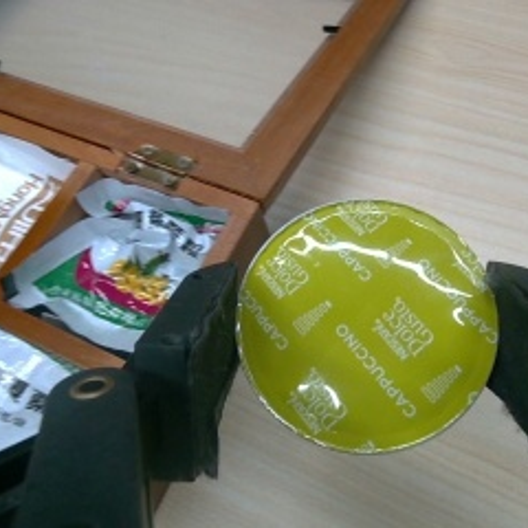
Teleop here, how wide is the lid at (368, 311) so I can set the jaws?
About 4.7 cm
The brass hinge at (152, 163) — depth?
About 17.0 cm
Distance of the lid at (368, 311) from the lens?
About 8.7 cm
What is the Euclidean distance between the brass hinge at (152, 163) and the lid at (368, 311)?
About 11.6 cm
